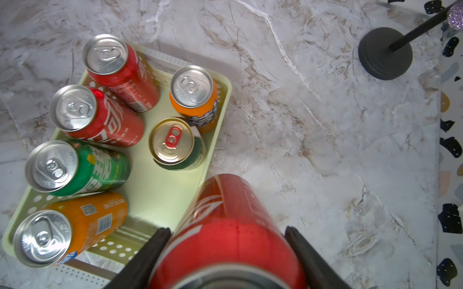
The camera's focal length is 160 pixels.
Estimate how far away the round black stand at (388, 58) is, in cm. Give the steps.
True size ≈ 11.0 cm
Edge pixels: (369, 32), (401, 75)
Apparent size = √((401 − 369)² + (75 − 32)²) = 54 px
Distance = focal length × true size / apparent size = 160 × 11.0 / 54 = 32.6 cm
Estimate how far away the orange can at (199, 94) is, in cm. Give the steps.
True size ≈ 5.8 cm
Edge pixels: (180, 113), (214, 81)
Apparent size = √((214 − 180)² + (113 − 81)²) = 47 px
Distance = focal length × true size / apparent size = 160 × 5.8 / 47 = 19.7 cm
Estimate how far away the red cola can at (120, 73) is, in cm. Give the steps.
True size ≈ 5.8 cm
Edge pixels: (109, 89), (136, 53)
Apparent size = √((136 − 109)² + (89 − 53)²) = 45 px
Distance = focal length × true size / apparent size = 160 × 5.8 / 45 = 20.6 cm
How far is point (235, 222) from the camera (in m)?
0.064
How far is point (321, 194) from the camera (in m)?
0.312
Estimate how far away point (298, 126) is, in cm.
33.0
